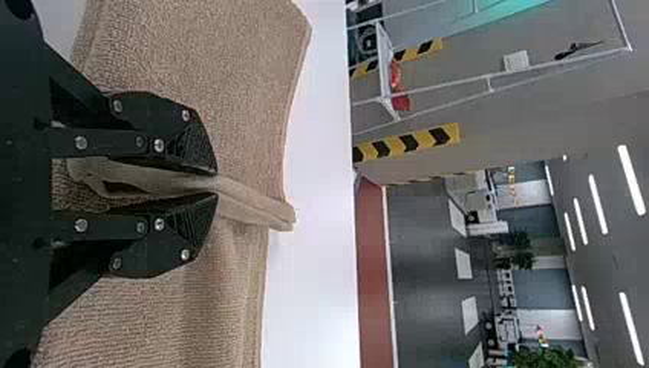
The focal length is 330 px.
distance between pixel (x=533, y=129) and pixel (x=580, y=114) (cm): 23
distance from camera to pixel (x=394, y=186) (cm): 358
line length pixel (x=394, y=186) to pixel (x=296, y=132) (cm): 331
